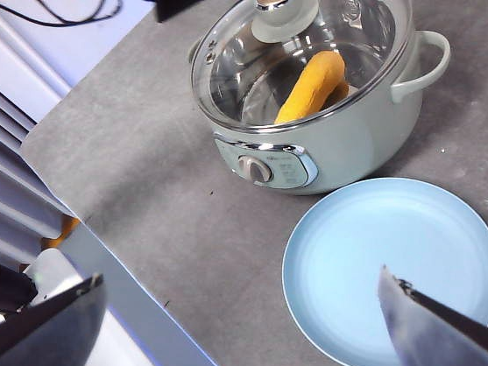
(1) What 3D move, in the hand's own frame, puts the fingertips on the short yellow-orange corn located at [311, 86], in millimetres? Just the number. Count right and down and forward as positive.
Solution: +76, -40, +359
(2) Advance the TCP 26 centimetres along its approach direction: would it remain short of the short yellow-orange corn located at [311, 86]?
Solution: yes
